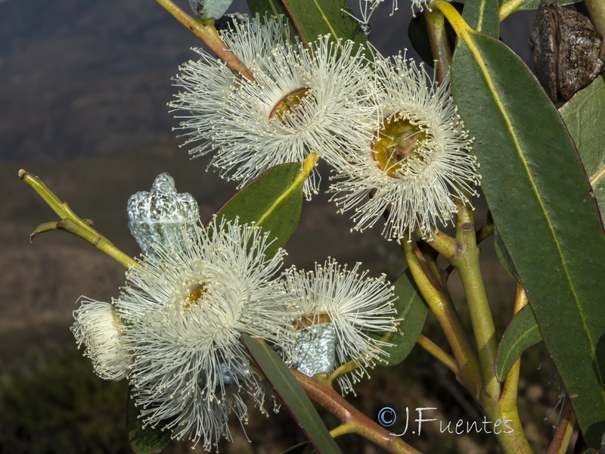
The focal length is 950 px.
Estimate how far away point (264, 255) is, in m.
0.288
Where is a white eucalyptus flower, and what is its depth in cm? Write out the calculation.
Location: (202, 328)
Opposite edges: (175, 437), (227, 222)
Size in the image = sqrt((227 - 175)**2 + (437 - 222)**2) = 221 px
Physical size ~ 6.6 cm
Depth = focal length * physical size / size in the image = 950 * 6.6 / 221 = 28.4 cm
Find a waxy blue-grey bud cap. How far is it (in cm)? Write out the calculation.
Location: (161, 214)
Opposite edges: (135, 239), (185, 192)
Size in the image = sqrt((185 - 135)**2 + (239 - 192)**2) = 69 px
Physical size ~ 2.0 cm
Depth = focal length * physical size / size in the image = 950 * 2.0 / 69 = 27.5 cm
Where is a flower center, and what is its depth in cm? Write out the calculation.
Location: (396, 144)
Opposite edges: (380, 167), (411, 124)
Size in the image = sqrt((411 - 380)**2 + (167 - 124)**2) = 53 px
Physical size ~ 1.7 cm
Depth = focal length * physical size / size in the image = 950 * 1.7 / 53 = 30.5 cm
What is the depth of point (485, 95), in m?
0.264
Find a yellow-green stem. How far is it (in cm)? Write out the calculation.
Location: (476, 301)
Opposite edges: (460, 203), (493, 404)
Size in the image = sqrt((493 - 460)**2 + (404 - 203)**2) = 204 px
Physical size ~ 6.1 cm
Depth = focal length * physical size / size in the image = 950 * 6.1 / 204 = 28.4 cm
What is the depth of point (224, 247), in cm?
28.4
